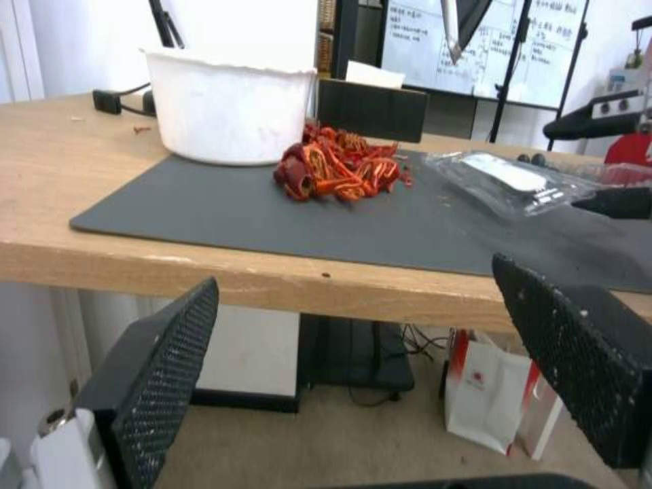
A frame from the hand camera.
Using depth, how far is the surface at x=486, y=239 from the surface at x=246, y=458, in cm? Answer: 93.2 centimeters.
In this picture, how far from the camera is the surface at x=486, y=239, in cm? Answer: 31.2 centimeters.
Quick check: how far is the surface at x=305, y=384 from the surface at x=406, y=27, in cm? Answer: 201.0 centimeters.
